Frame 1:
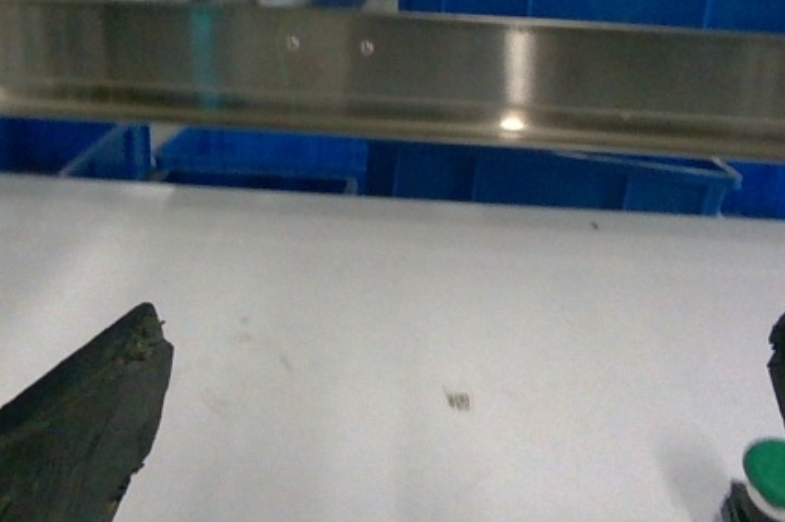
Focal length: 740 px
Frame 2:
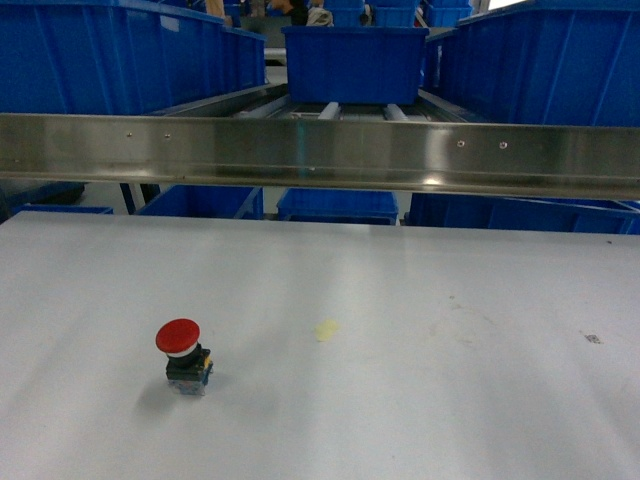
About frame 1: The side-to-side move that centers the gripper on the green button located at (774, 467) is 152 mm right.
